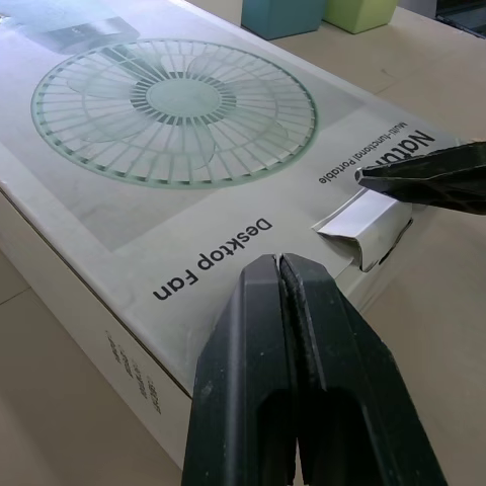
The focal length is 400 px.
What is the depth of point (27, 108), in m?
0.15
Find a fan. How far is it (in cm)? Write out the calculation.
Position in the image: (155, 113)
Edge pixels: (31, 105), (314, 121)
Size in the image = √((314 − 31)² + (121 − 105)²) = 283 px
Physical size ≈ 11.1 cm
Depth = focal length × physical size / size in the image = 400 × 11.1 / 283 = 15.7 cm
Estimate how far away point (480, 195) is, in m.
0.13
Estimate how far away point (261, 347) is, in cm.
6.4
